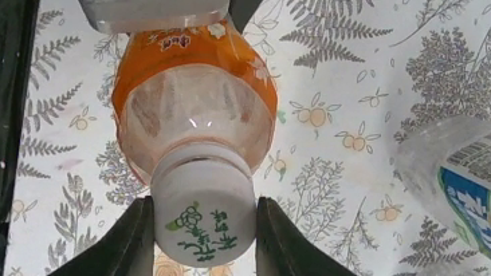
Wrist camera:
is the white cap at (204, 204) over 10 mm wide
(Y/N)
Y

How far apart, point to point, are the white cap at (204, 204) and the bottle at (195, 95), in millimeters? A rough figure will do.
42 mm

